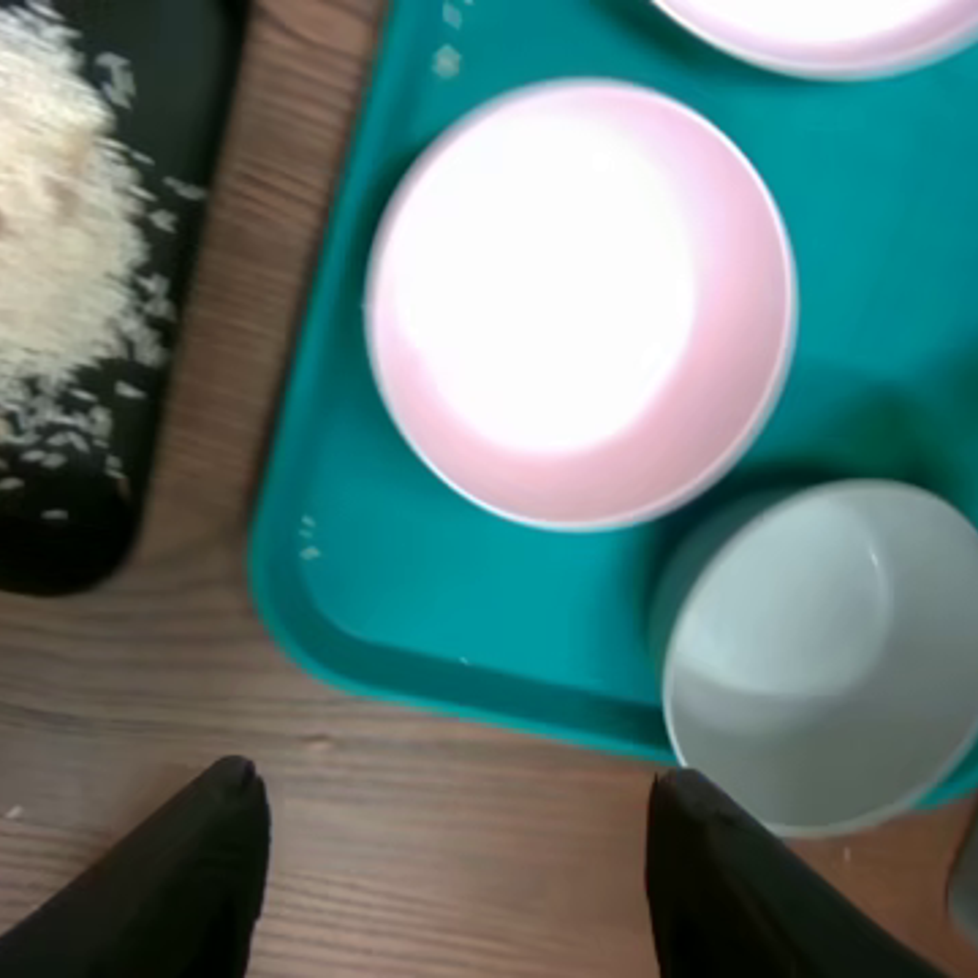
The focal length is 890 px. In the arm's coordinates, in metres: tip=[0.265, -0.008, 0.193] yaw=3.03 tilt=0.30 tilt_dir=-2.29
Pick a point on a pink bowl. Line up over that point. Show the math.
Pink bowl: at (582, 300)
Spot straight below the gripper: (352, 468)
Gap right in the image: about 0.072 m
Gap up in the image: about 0.055 m
Image right, in the arm's axes = (cos(yaw), sin(yaw)) = (cos(3.03), sin(3.03)) = (-0.994, 0.111)
Image up, in the arm's axes = (-sin(yaw), cos(yaw)) = (-0.111, -0.994)
Move = gap right * image right + gap up * image up = 0.072 * (-0.994, 0.111) + 0.055 * (-0.111, -0.994) = (-0.078, -0.047) m
Goal = tip + move = (0.265, -0.008) + (-0.078, -0.047) = (0.187, -0.055) m
Distance to move = sqrt((-0.078)^2 + (-0.047)^2) = 0.091 m
Lined up before moving (within 0.02 m)? 0.091 >= 0.02, so no
